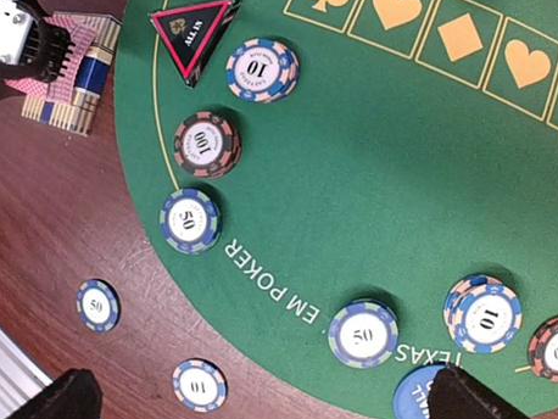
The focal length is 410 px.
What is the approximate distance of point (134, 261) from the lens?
0.28 meters

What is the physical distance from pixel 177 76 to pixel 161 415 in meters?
0.25

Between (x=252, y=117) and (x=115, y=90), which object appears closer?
(x=252, y=117)

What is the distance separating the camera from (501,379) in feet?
0.71

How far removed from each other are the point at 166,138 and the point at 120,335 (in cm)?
14.9

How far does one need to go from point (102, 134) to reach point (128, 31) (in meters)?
0.08

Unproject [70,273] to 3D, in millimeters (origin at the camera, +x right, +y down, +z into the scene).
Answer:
(-162, 52, 292)

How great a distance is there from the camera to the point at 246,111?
25.5 cm

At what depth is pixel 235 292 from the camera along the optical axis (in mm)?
257

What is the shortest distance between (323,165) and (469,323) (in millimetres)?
125

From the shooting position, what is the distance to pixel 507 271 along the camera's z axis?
218mm

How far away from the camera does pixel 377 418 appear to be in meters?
0.23

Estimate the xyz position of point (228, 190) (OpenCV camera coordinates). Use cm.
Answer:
(-3.2, -1.2, 25.8)

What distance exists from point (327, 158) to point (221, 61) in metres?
0.10

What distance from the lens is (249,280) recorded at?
255mm

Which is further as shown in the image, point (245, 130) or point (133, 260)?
point (133, 260)

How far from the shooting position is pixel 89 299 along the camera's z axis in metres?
0.28

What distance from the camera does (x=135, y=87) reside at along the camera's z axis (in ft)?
0.90

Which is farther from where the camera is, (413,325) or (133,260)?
(133,260)

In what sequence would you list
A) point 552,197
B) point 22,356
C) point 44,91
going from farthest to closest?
point 22,356, point 44,91, point 552,197

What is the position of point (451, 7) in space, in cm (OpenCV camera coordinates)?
(11.0, -12.4, 22.3)

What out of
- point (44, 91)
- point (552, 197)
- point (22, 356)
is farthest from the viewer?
point (22, 356)

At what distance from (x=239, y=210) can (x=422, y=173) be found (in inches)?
4.43
